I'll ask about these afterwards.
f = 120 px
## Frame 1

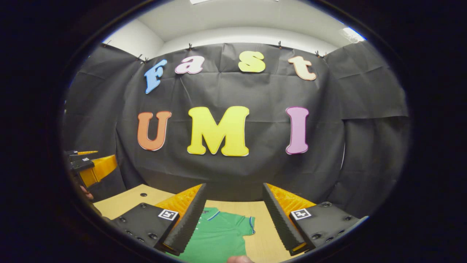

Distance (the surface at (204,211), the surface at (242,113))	26 inches
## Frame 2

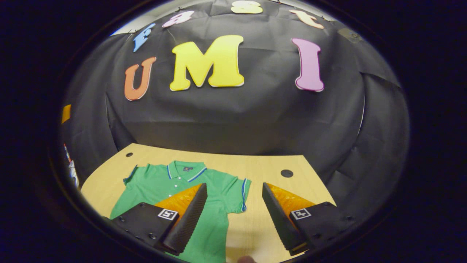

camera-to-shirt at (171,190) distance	13 inches
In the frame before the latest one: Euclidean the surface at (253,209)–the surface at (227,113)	25 inches
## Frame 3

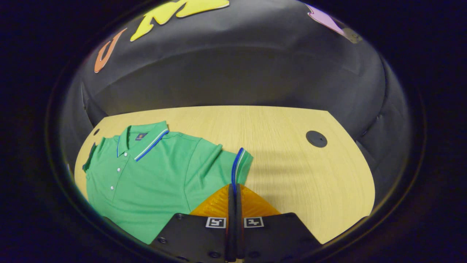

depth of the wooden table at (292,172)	6 inches
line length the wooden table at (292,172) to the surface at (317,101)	12 inches
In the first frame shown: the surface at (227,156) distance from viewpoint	25 inches
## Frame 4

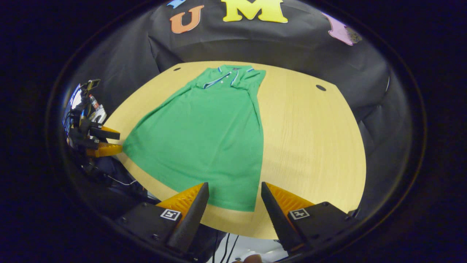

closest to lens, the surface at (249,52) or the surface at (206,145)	The surface at (206,145)
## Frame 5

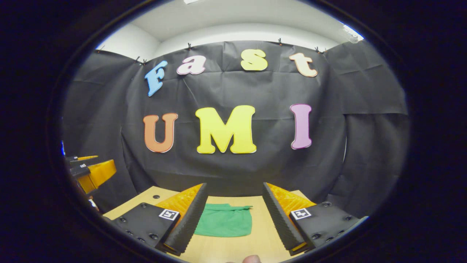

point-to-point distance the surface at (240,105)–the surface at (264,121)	7 inches
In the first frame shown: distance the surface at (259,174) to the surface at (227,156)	9 inches
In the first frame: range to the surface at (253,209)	21 inches
